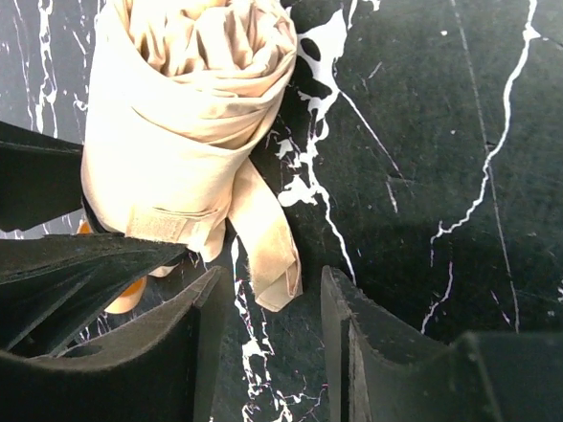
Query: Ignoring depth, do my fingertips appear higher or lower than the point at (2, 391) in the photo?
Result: Higher.
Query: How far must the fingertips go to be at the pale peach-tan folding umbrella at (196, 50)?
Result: Approx. 7.7 cm.
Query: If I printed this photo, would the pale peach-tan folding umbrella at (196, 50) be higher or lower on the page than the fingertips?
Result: Higher.
